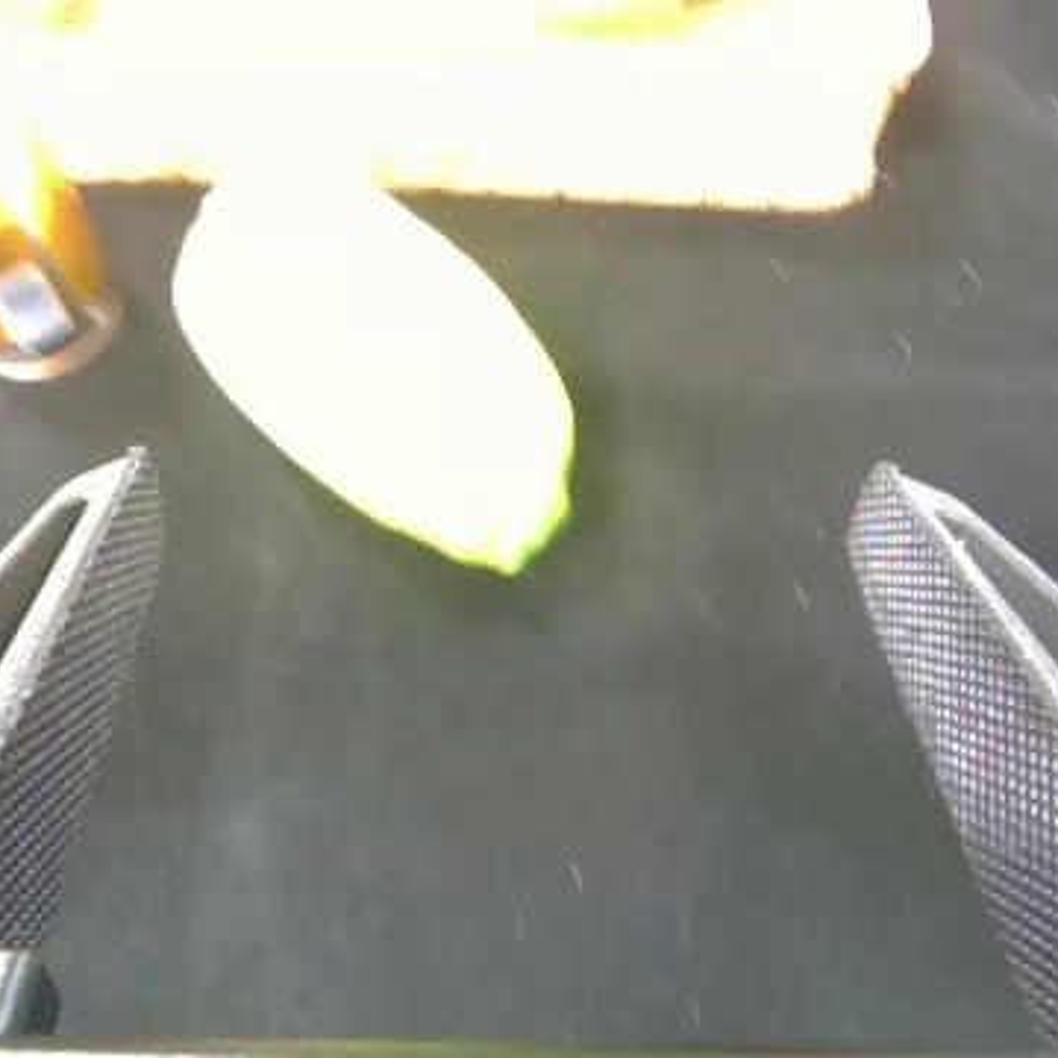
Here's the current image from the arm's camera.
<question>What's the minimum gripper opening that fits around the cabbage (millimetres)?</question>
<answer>roughly 88 mm</answer>
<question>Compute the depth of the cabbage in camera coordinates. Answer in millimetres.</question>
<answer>roughly 301 mm</answer>
